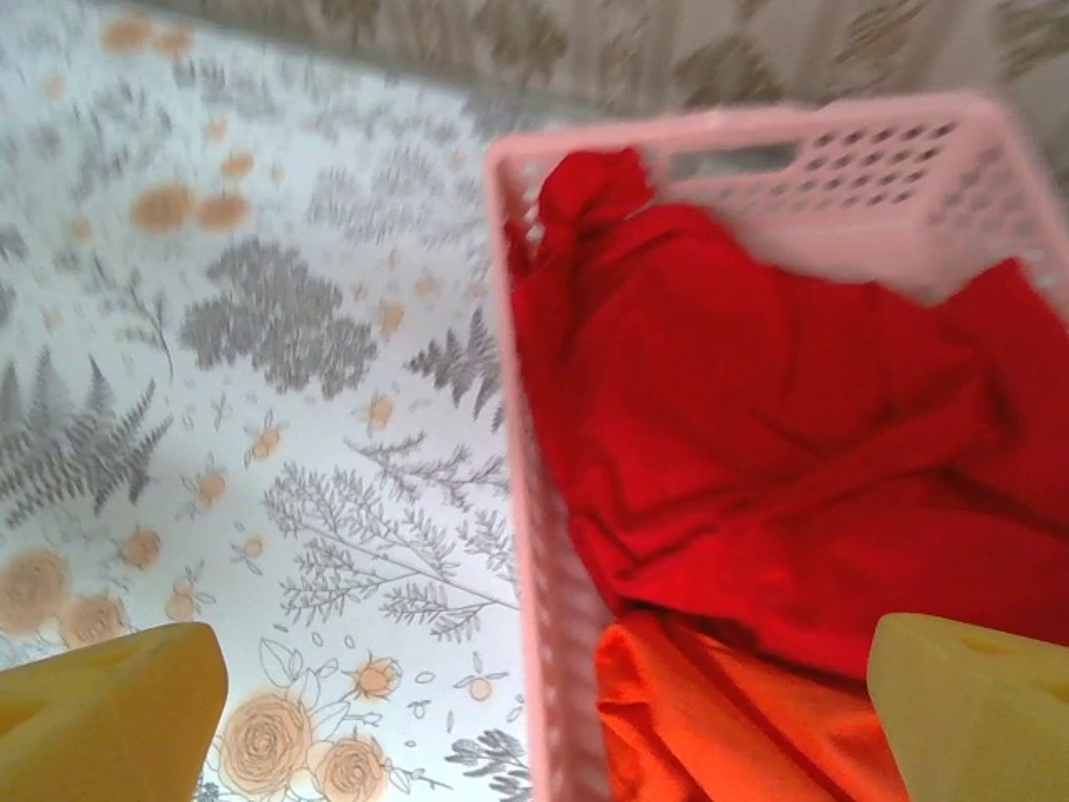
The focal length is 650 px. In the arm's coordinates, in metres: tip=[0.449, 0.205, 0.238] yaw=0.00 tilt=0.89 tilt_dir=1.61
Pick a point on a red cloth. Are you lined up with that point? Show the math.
Red cloth: at (795, 458)
Spot straight below the gripper: (563, 693)
Offset right in the picture ~ 0.108 m
Offset up in the picture ~ 0.095 m
Picture right, in the arm's axes = (cos(yaw), sin(yaw)) = (cos(0.00), sin(0.00)) = (1.000, 0.000)
Picture up, in the arm's axes = (-sin(yaw), cos(yaw)) = (0.000, 1.000)
Move = offset right * picture right + offset up * picture up = 0.108 * (1.000, 0.000) + 0.095 * (0.000, 1.000) = (0.108, 0.095) m
New position = tip + move = (0.449, 0.205) + (0.108, 0.095) = (0.557, 0.300) m
Distance to move = sqrt(0.108**2 + 0.095**2) = 0.144 m
Lined up (within 0.02 m)? 0.144 >= 0.02, so no
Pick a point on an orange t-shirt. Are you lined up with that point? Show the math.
Orange t-shirt: at (714, 722)
Spot straight below the gripper: (563, 693)
Offset right in the picture ~ 0.050 m
Offset up in the picture ~ -0.011 m
Picture right, in the arm's axes = (cos(yaw), sin(yaw)) = (cos(0.00), sin(0.00)) = (1.000, 0.000)
Picture up, in the arm's axes = (-sin(yaw), cos(yaw)) = (0.000, 1.000)
Move = offset right * picture right + offset up * picture up = 0.050 * (1.000, 0.000) + (-0.011) * (0.000, 1.000) = (0.050, -0.011) m
New position = tip + move = (0.449, 0.205) + (0.050, -0.011) = (0.499, 0.194) m
Distance to move = sqrt(0.050**2 + (-0.011)**2) = 0.051 m
Lined up (within 0.02 m)? 0.051 >= 0.02, so no
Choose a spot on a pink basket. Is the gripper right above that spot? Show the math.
Pink basket: at (907, 192)
Spot straight below the gripper: (563, 693)
Offset right in the picture ~ 0.199 m
Offset up in the picture ~ 0.251 m
Picture right, in the arm's axes = (cos(yaw), sin(yaw)) = (cos(0.00), sin(0.00)) = (1.000, 0.000)
Picture up, in the arm's axes = (-sin(yaw), cos(yaw)) = (0.000, 1.000)
Move = offset right * picture right + offset up * picture up = 0.199 * (1.000, 0.000) + 0.251 * (0.000, 1.000) = (0.199, 0.251) m
New position = tip + move = (0.449, 0.205) + (0.199, 0.251) = (0.648, 0.456) m
Distance to move = sqrt(0.199**2 + 0.251**2) = 0.320 m
Lined up (within 0.02 m)? 0.320 >= 0.02, so no
